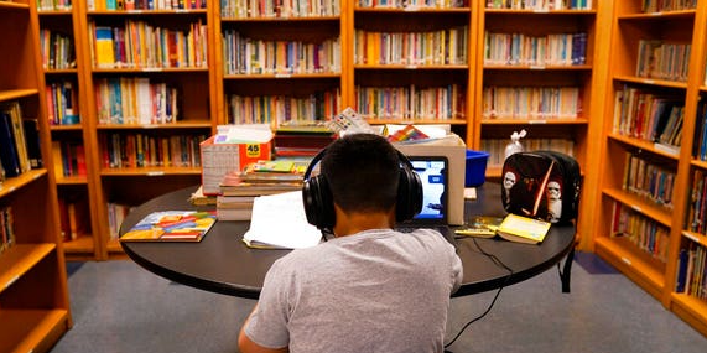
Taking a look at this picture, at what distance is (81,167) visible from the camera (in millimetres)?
4065

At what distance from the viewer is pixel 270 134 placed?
254 cm

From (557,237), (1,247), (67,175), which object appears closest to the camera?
(557,237)

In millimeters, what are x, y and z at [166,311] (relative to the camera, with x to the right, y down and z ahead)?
(-962, 695, 3208)

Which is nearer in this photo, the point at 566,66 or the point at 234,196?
the point at 234,196

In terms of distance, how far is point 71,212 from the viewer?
405cm

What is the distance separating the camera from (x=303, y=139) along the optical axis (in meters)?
2.46

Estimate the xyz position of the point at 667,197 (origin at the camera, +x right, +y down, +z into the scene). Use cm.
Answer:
(179, 12, 355)

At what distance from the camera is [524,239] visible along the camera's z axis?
1.89 m

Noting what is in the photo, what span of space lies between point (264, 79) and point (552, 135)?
2.04 metres

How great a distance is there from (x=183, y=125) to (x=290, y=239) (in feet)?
7.39

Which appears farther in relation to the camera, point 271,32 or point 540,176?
point 271,32

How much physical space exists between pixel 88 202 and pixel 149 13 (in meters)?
1.34

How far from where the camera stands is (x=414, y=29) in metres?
4.13

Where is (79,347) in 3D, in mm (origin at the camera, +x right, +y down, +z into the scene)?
(-1250, 780, 2846)

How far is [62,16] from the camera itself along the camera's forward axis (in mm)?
3929

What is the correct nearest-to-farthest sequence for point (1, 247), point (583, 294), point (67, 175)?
point (1, 247) → point (583, 294) → point (67, 175)

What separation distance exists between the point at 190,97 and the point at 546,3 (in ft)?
7.83

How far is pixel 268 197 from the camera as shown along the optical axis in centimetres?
206

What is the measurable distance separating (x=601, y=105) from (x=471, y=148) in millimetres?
857

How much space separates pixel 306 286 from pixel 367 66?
2.87 meters

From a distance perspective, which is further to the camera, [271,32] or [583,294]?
[271,32]

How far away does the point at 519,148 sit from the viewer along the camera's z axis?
3.21 m
